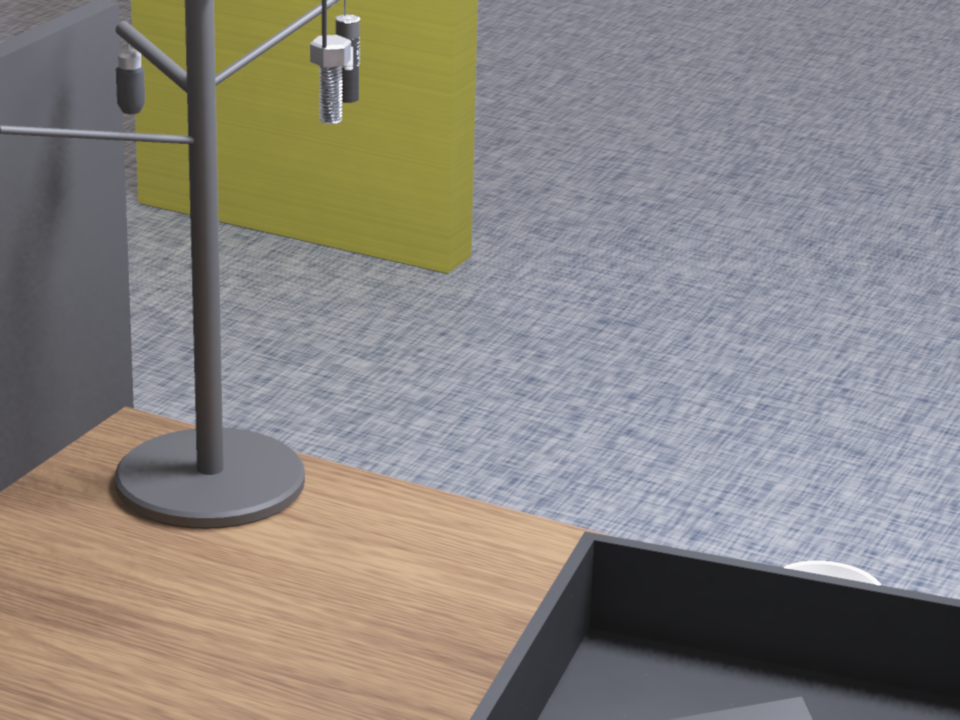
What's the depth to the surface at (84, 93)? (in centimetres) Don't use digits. One hundred ninety-nine centimetres.
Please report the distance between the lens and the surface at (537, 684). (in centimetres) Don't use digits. One hundred seventy-one centimetres.
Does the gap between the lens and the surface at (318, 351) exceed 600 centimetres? No.
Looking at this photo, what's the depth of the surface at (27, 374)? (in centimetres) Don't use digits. Two hundred centimetres.
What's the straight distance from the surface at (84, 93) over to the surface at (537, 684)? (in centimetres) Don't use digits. Sixty-one centimetres.
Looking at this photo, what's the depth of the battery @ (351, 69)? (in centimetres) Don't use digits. One hundred ninety-six centimetres.
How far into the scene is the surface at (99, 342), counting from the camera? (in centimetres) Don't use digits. Two hundred nine centimetres.
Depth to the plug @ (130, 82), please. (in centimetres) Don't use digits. One hundred ninety-three centimetres.
